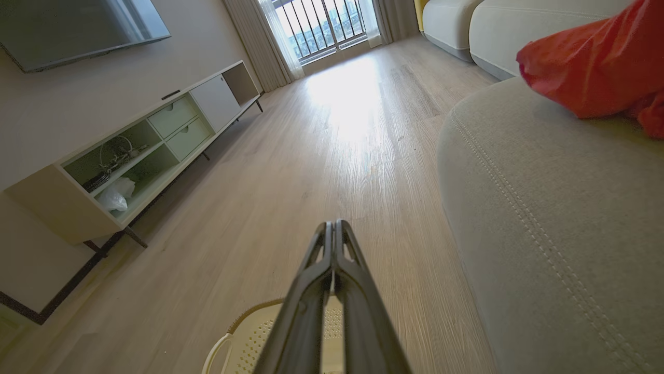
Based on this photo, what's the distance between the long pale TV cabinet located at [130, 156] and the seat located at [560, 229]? about 168.3 centimetres
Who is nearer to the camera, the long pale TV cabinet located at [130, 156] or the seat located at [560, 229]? the seat
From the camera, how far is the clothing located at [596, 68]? about 20.4 centimetres
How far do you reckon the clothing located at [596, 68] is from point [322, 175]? about 95.7 centimetres
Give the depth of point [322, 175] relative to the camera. about 112.4 centimetres
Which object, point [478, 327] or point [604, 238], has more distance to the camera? point [478, 327]
